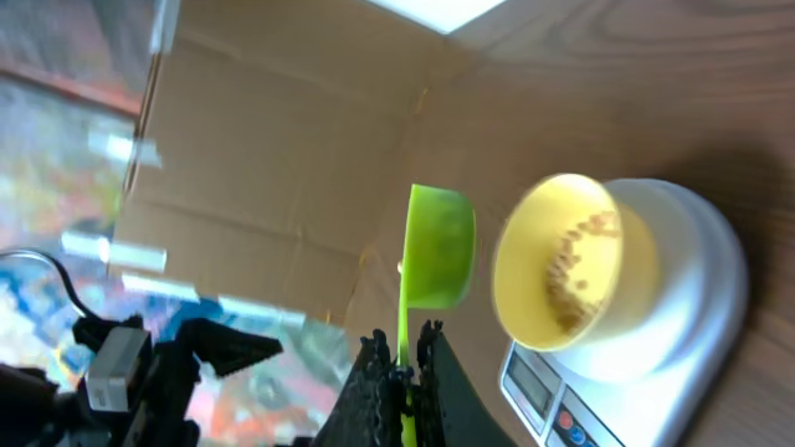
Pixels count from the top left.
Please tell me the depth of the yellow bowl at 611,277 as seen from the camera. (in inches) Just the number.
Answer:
8.4
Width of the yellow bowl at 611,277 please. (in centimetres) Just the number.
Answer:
11.6
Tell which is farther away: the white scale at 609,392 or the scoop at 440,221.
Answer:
white scale
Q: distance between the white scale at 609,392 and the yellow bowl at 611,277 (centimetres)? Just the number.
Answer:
10.2
